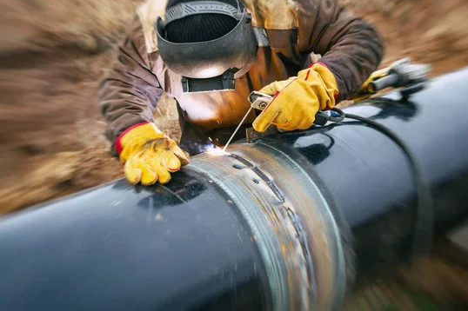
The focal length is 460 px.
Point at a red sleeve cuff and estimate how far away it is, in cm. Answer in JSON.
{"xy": [119, 138], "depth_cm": 120.3}
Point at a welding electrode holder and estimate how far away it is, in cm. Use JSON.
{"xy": [319, 115], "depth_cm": 107.0}
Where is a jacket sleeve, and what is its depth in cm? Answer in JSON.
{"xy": [130, 86], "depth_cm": 145.8}
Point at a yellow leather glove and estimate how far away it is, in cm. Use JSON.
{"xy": [298, 99], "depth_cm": 104.0}
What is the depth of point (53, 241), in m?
0.73
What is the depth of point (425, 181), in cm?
94.9
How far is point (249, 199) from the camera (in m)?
0.84
